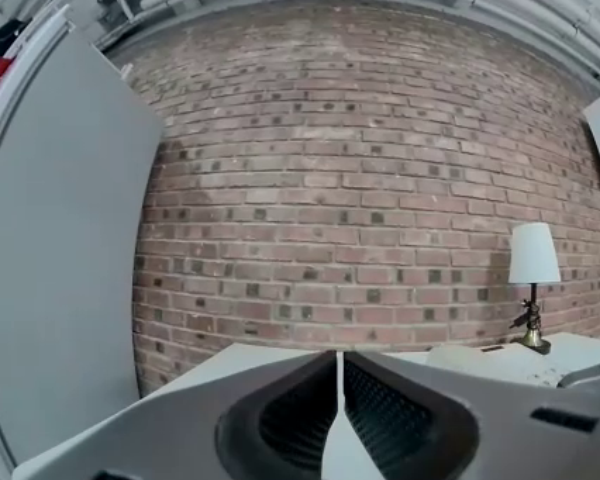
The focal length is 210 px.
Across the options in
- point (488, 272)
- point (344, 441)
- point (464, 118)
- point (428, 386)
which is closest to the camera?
point (428, 386)

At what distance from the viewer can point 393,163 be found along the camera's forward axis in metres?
0.621

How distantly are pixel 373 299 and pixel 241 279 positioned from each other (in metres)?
0.398

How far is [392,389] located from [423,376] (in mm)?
17

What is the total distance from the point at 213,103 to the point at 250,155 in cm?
33.4

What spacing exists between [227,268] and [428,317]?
630 mm

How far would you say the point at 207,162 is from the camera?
2.386 ft

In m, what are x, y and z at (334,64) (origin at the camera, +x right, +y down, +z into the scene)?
(0.114, -0.722, 0.725)

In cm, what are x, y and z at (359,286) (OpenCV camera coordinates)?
(17.0, 13.4, 58.0)

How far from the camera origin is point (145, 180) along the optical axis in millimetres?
674

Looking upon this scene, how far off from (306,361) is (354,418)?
42mm

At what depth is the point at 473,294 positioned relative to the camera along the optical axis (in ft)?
1.687

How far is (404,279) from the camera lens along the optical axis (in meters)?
0.562

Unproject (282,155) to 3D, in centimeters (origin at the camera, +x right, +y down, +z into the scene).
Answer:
(-6.2, -27.8, 68.4)

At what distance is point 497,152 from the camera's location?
0.565m

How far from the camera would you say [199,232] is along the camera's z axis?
686 mm

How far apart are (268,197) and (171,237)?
36.9cm

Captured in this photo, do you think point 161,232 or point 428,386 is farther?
point 161,232

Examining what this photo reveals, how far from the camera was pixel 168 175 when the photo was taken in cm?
74.9

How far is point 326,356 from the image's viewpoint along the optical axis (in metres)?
0.097

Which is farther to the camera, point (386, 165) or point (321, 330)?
point (386, 165)

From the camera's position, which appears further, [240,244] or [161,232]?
[161,232]

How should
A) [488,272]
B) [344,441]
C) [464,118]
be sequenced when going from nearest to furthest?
[344,441], [488,272], [464,118]
